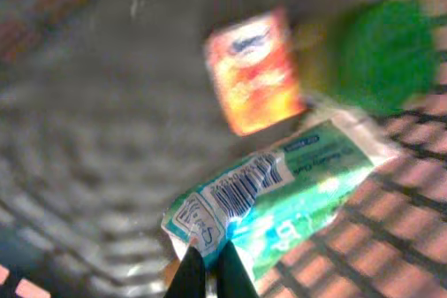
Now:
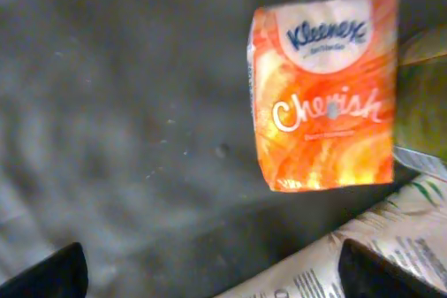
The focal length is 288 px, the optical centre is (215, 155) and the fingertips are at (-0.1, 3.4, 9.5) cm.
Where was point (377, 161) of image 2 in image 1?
[288, 104]
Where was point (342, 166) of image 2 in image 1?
[272, 111]
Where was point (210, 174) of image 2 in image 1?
[202, 137]
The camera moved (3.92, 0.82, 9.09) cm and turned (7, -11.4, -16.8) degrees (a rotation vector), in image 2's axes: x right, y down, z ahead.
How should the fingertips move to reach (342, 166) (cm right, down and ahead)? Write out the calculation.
In image 1: (272, 111)
Lens distortion: small
Corrected for the turn = (272, 111) rotated by (-7, 11.4, 16.8) degrees = (339, 172)
Parallax in y = 172 − 166 = 6 px, too small to triangulate
Depth ≈ 11.2 cm
Right of the camera = (x − centre x) × depth / focal length = (342 − 215) × 11.2 / 288 = 4.9 cm
Down from the camera = (y − centre y) × depth / focal length = (166 − 155) × 11.2 / 288 = 0.4 cm
Offset = (right, down, depth) − fingertips = (4.9, 0.4, 11.2) − (-0.1, 3.4, 9.5) = (5.0, -3.0, 1.7) cm
Would the fingertips close on that exact spot? no
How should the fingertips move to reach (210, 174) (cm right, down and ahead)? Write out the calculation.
In image 1: (202, 137)
Lens distortion: small
Corrected for the turn = (202, 137) rotated by (-7, 11.4, 16.8) degrees = (260, 177)
Parallax in x = 260 − 210 = 50 px
Pixels from centre = 260 − 215 = 45 px
Depth = (focal length × move right − pixels from centre × move ahead) / parallax = (288 × 3.92 − 45 × 9.09) / 50 = (1128.96 − 409.05) / 50 = 719.91 / 50 = 14.4 cm
Right of the camera = (x − centre x) × depth / focal length = (210 − 215) × 14.4 / 288 = -0.2 cm
Down from the camera = (y − centre y) × depth / focal length = (174 − 155) × 14.4 / 288 = 1.0 cm
Offset = (right, down, depth) − fingertips = (-0.2, 1.0, 14.4) − (-0.1, 3.4, 9.5) = (-0.1, -2.4, 4.9) cm
Would the fingertips close on that exact spot? no
